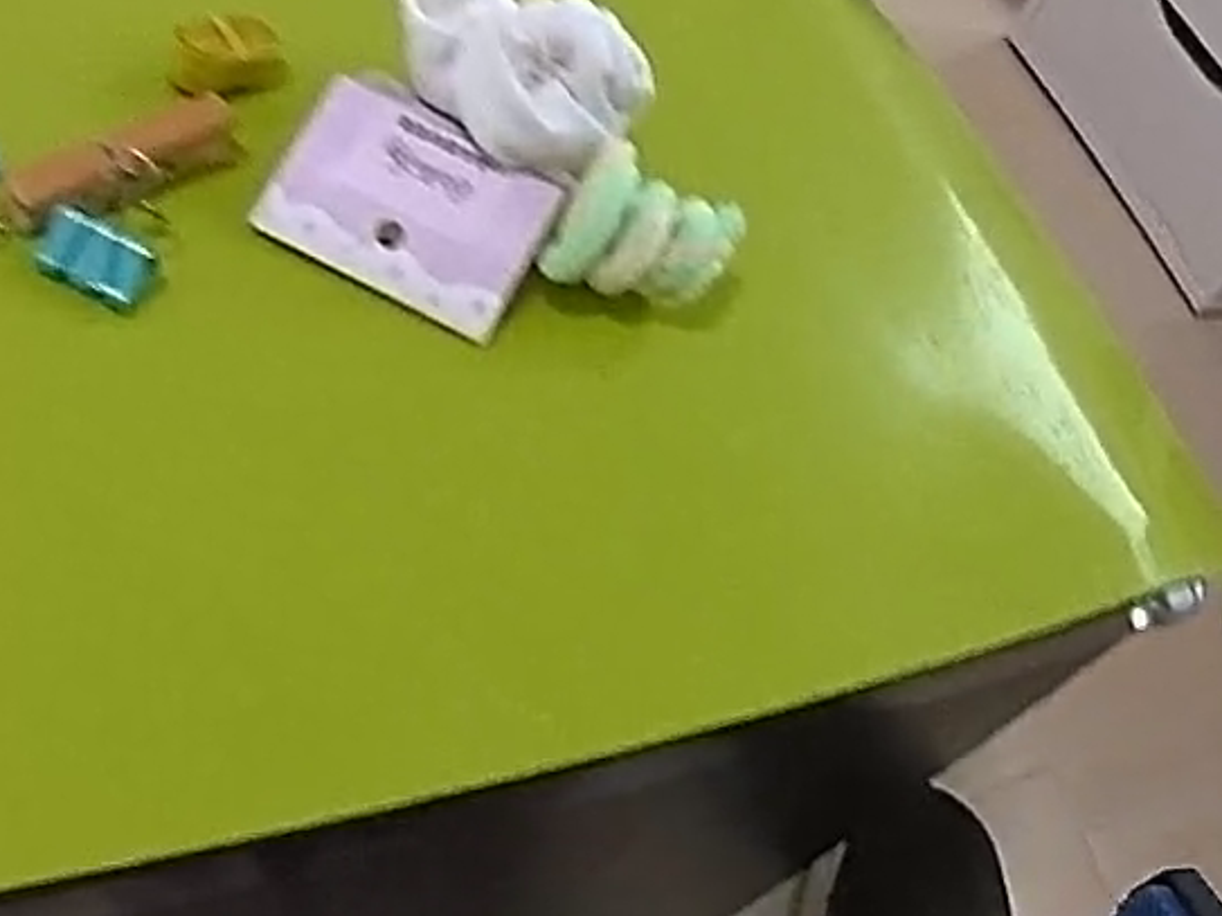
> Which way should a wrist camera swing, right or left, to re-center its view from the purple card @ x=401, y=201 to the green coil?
right
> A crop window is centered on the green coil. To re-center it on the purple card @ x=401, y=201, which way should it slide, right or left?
left
